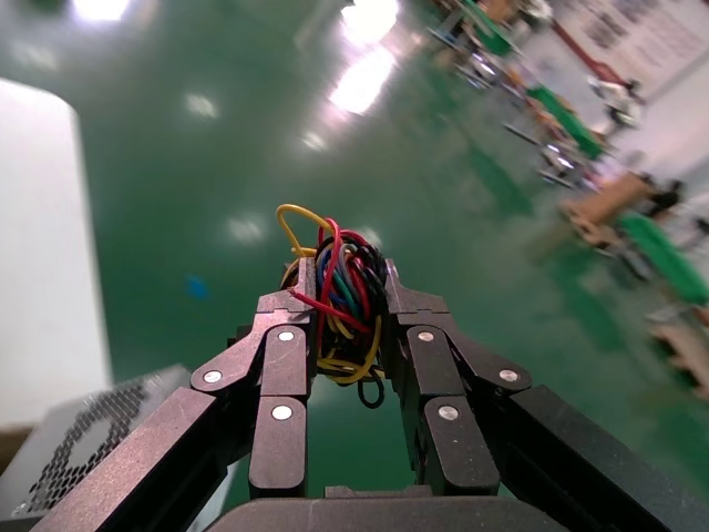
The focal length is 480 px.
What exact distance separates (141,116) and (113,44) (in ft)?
1.578

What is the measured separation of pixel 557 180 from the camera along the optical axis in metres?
6.300

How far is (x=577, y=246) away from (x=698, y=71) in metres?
3.876

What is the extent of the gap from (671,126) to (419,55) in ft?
12.802

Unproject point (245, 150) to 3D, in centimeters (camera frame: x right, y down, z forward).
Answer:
(-53.6, -56.5, 232.9)

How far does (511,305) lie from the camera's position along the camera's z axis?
10.559 ft

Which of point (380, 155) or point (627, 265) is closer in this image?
point (380, 155)

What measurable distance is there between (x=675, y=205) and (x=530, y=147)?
2.155 meters

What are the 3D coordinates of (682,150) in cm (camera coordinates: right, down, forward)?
(449.7, -159.2, 698.9)

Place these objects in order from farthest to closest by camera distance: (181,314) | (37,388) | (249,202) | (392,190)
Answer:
(392,190) → (249,202) → (181,314) → (37,388)

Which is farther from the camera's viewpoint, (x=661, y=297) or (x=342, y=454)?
(x=661, y=297)

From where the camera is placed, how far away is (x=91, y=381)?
26.12 inches

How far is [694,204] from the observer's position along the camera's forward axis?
6701 mm

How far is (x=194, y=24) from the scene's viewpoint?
2744 millimetres

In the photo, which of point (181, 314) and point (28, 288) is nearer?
point (28, 288)

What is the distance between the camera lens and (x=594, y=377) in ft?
11.057

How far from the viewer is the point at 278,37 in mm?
3400

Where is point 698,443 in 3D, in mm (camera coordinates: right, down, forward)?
(2634, 1370, 3890)

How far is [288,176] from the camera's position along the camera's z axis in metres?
2.425

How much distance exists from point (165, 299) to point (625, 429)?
3.022 metres

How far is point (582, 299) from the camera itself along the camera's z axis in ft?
13.677

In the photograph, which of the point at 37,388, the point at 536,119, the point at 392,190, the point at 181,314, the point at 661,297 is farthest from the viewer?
the point at 536,119

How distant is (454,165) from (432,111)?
0.831 metres
